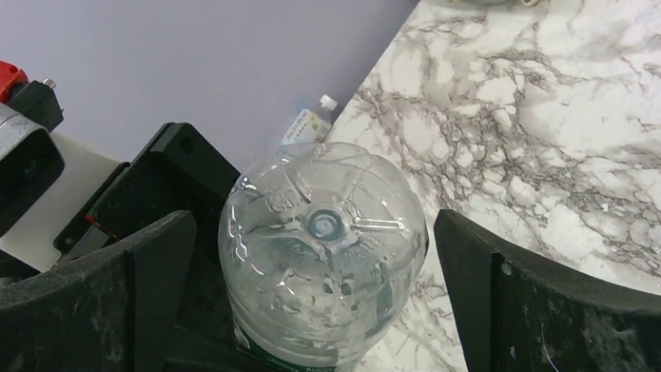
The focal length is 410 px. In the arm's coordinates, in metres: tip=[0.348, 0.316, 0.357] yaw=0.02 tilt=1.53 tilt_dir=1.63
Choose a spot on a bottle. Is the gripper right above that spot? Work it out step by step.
Bottle: at (323, 238)
Spot straight below the gripper: (312, 216)
Error right in the picture ≈ 0.017 m
Error up in the picture ≈ -0.018 m
Picture right, in the arm's axes = (cos(yaw), sin(yaw)) = (cos(0.02), sin(0.02)) = (1.000, 0.020)
Picture up, in the arm's axes = (-sin(yaw), cos(yaw)) = (-0.020, 1.000)
Move = error right × picture right + error up × picture up = 0.017 × (1.000, 0.020) + (-0.018) × (-0.020, 1.000) = (0.017, -0.018) m
Goal = tip + move = (0.348, 0.316) + (0.017, -0.018) = (0.365, 0.298) m
Length of the move = √(0.017² + (-0.018)²) = 0.025 m
Lined up (within 0.02 m)? 0.025 ≥ 0.02, so no
